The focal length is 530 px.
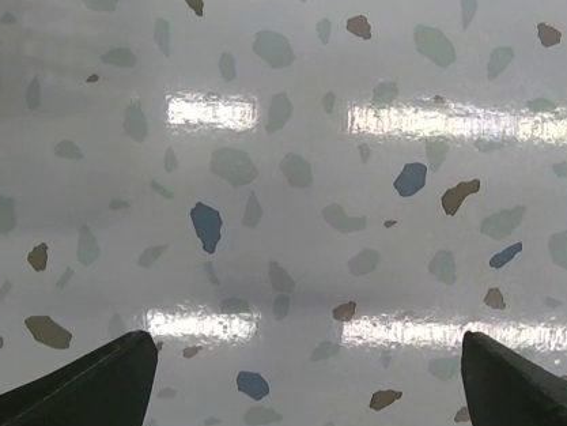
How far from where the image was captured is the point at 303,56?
0.22 m

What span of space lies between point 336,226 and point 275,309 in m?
0.04

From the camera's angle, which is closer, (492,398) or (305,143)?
(492,398)

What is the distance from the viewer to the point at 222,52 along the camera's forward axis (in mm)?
225

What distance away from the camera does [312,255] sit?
229 millimetres

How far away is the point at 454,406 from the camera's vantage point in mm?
229

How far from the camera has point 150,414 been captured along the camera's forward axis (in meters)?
0.24

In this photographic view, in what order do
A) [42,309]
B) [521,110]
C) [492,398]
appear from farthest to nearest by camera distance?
[42,309]
[521,110]
[492,398]

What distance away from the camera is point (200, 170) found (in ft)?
0.75

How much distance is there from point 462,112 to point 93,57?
0.15m

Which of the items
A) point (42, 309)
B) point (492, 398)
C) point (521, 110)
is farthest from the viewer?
point (42, 309)

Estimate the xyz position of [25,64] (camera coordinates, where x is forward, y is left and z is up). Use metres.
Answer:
(0.231, 0.105, 0.060)

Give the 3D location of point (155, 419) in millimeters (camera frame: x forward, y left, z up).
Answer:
(239, 58, -94)

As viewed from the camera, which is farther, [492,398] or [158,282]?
[158,282]

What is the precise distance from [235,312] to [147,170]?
71mm

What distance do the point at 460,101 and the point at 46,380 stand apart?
0.602 feet

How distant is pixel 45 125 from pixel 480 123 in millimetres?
181

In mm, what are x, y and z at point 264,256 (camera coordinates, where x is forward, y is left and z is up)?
(230, 8, -19)

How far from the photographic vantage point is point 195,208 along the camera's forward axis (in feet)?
0.76

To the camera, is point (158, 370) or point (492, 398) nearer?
point (492, 398)

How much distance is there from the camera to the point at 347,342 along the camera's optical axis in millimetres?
230

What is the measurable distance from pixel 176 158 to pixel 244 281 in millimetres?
59

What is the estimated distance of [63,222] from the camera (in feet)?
0.77
